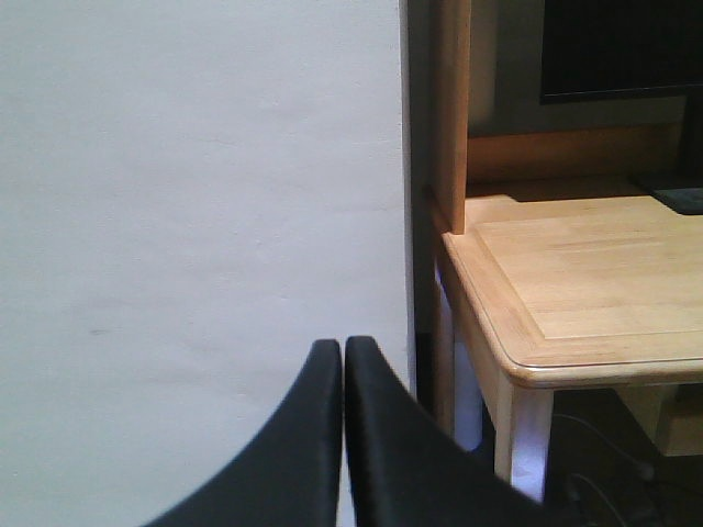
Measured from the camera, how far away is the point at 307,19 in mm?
651

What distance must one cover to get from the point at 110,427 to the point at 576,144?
0.89m

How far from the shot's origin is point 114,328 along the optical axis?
0.82 meters

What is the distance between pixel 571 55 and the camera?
72.3 cm

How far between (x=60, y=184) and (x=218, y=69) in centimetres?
26.6

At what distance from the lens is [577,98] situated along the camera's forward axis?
746 millimetres

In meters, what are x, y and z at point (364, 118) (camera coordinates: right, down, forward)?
(0.031, -0.154, 0.691)

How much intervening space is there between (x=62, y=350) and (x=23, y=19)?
468 millimetres

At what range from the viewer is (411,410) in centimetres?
8.8

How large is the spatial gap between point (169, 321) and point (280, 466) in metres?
0.78

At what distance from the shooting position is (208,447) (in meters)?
0.90

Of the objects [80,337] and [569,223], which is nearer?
[569,223]

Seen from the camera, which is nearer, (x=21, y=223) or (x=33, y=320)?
(x=21, y=223)

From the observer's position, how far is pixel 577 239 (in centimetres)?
68.7

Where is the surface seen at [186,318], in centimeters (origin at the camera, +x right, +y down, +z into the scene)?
(-22.7, 11.8, 80.8)

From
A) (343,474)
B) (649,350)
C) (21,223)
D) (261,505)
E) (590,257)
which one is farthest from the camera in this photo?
(21,223)

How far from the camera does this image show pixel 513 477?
1.734 feet

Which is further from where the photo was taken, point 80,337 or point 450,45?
point 80,337

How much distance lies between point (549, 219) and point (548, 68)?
0.20m

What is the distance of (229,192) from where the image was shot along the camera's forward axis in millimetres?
734

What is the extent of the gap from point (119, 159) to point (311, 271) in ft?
0.97

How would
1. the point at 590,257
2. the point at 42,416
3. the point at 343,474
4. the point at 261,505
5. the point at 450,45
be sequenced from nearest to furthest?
the point at 261,505
the point at 343,474
the point at 590,257
the point at 450,45
the point at 42,416

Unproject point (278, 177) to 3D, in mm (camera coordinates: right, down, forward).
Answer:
(-82, -82, 725)
